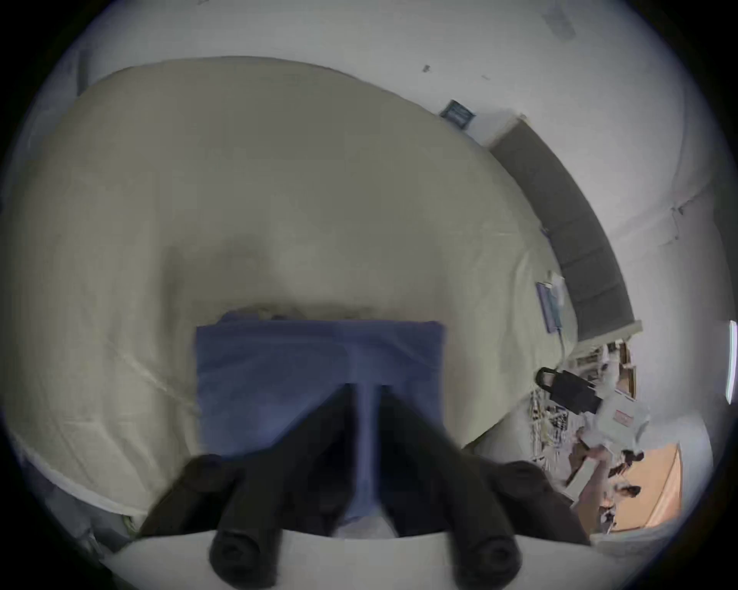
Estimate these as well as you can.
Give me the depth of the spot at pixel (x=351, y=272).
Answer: That's 23.9 centimeters.
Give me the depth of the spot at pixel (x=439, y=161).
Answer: That's 49.4 centimeters.
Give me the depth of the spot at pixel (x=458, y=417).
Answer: That's 24.7 centimeters.
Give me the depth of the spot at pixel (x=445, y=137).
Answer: That's 64.4 centimeters.
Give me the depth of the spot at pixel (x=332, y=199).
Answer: That's 26.3 centimeters.
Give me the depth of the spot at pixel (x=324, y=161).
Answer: That's 28.4 centimeters.
